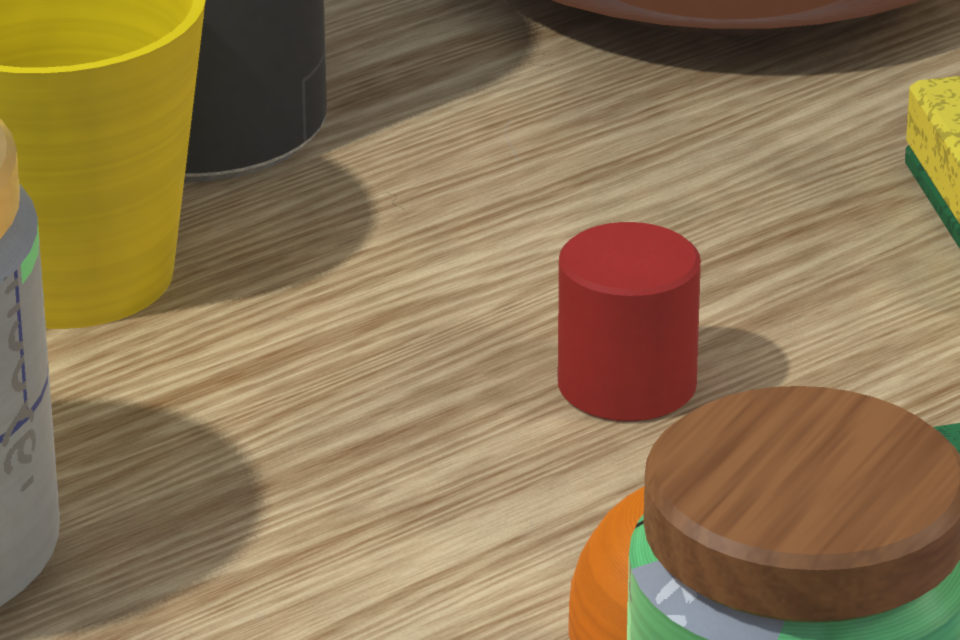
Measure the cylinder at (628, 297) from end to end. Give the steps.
Real size ≈ 5.0 cm
Edges: (625, 420), (631, 222)
Size in the image = √((631 − 625)² + (420 − 222)²) = 198 px
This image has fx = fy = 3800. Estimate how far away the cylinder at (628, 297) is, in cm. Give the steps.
Depth = focal length × real size ÷ size in the image = 3800 × 5.0 ÷ 198 = 96.0 cm
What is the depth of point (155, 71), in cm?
94.4
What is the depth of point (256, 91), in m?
1.034
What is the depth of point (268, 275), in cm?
100.4
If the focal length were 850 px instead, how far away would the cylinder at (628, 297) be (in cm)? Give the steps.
Depth = focal length × real size ÷ size in the image = 850 × 5.0 ÷ 198 = 21.5 cm
